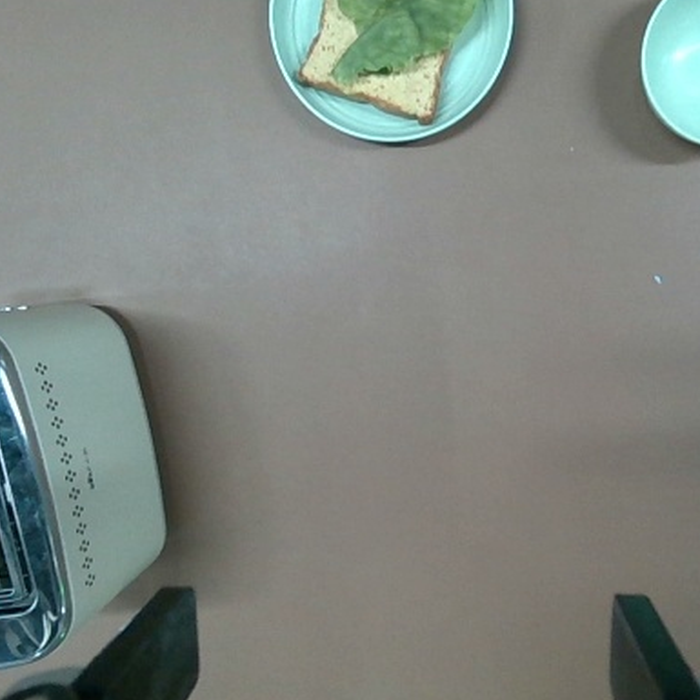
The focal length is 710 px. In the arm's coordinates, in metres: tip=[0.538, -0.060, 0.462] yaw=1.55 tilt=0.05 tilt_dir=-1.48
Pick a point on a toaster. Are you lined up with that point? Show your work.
Toaster: pixel (13, 404)
Where the gripper would land: (462, 386)
Offset right in the image ~ -0.295 m
Offset up in the image ~ 0.014 m, after correcting for the viewing angle (in raw pixels, the point is below the landing spot)
Image right, in the arm's axes = (cos(yaw), sin(yaw)) = (cos(1.55), sin(1.55)) = (0.021, 1.000)
Image up, in the arm's axes = (-sin(yaw), cos(yaw)) = (-1.000, 0.021)
Move = offset right * image right + offset up * image up = -0.295 * (0.021, 1.000) + 0.014 * (-1.000, 0.021) = (-0.020, -0.295) m
New position = tip + move = (0.538, -0.060) + (-0.020, -0.295) = (0.518, -0.355) m
Distance to move = sqrt((-0.020)**2 + (-0.295)**2) = 0.296 m
Lined up (within 0.02 m)? 0.296 >= 0.02, so no
